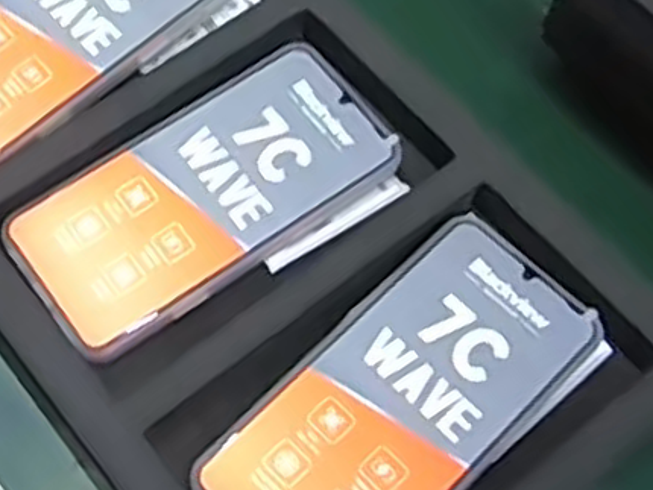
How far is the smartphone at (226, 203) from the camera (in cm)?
40.7
